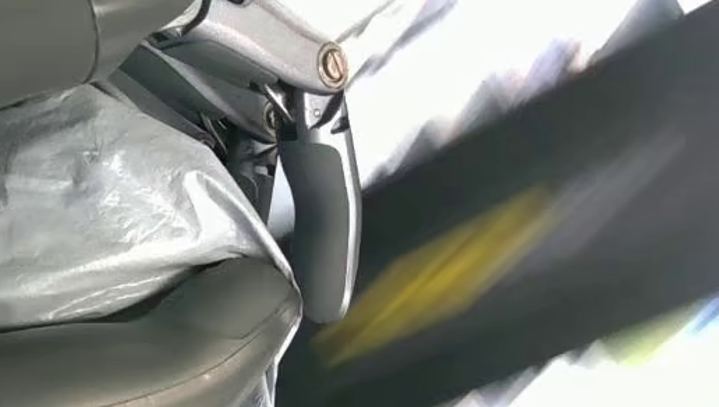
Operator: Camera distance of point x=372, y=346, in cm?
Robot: 33 cm
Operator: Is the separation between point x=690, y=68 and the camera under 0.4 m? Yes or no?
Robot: yes
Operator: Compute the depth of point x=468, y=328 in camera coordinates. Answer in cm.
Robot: 32 cm
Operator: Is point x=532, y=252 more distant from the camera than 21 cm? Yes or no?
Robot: yes
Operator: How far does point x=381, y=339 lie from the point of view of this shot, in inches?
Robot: 13 in
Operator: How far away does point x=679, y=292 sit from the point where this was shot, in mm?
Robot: 290 mm
